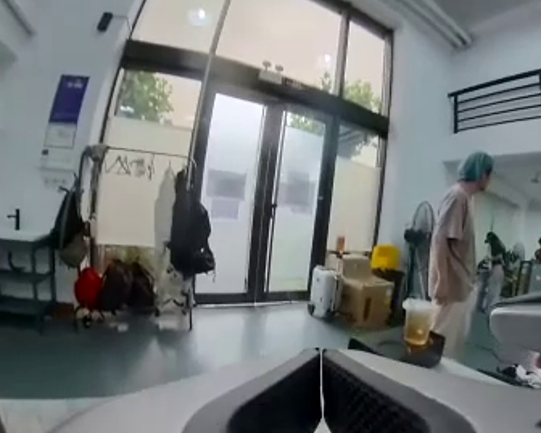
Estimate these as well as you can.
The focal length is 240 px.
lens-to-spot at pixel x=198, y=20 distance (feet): 7.9
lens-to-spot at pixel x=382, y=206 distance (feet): 11.1
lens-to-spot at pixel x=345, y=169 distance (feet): 10.5
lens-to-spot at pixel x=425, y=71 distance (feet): 10.3
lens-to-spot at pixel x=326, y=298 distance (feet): 8.2
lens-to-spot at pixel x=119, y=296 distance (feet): 6.7
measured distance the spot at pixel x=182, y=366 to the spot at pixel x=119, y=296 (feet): 3.1
